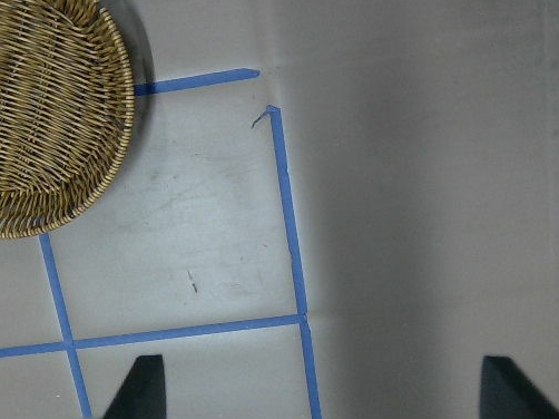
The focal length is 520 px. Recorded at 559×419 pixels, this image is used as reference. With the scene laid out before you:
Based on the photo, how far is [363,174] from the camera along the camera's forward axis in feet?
1.549

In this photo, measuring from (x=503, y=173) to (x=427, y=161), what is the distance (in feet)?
0.230

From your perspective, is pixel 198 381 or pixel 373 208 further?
pixel 198 381

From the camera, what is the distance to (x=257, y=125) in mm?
465

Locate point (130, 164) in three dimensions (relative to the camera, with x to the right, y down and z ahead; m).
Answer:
(-0.138, -0.042, 0.475)

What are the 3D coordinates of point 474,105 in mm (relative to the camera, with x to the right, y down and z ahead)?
(173, -92, 456)

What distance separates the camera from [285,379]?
0.518 metres

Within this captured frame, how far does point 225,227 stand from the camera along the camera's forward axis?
0.486m

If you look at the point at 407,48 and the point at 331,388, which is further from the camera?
the point at 331,388

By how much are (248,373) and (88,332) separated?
0.165 m

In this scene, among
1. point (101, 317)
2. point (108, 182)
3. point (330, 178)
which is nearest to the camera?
point (108, 182)

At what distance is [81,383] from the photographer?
52.5 centimetres

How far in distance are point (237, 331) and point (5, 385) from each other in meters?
0.250

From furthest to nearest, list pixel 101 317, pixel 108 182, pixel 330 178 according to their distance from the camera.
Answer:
pixel 101 317 → pixel 330 178 → pixel 108 182

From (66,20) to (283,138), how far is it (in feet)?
0.708

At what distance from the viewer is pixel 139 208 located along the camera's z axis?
484 mm

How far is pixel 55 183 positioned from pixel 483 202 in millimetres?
396

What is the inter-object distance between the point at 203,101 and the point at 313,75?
10.1cm

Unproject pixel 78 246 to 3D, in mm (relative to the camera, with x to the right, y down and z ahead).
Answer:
(-193, 36, 493)

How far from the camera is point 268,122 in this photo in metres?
0.464

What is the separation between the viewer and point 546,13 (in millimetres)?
439

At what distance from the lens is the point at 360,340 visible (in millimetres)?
507

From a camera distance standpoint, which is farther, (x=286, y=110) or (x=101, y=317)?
(x=101, y=317)
